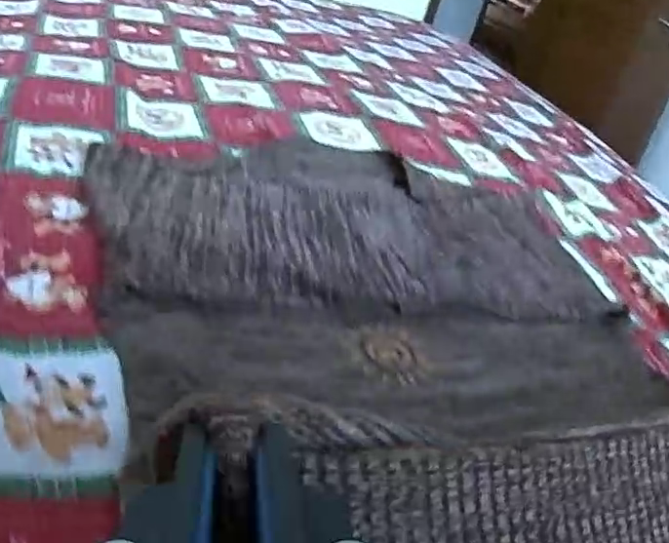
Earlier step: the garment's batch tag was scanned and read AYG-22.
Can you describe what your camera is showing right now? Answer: A brownish-grey knitted garment with a sun-like emblem is spread on a red, white and green patterned cloth, with my dark gripper fingers at the bottom of the view.
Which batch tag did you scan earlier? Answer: The batch tag I scanned was AYG-22.
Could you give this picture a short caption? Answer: A brown knit laid out on a festive checked cloth.
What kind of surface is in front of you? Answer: It is a surface covered with a red, white and green checked cloth printed with little figures.
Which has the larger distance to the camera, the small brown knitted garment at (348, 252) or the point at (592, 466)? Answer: The small brown knitted garment.
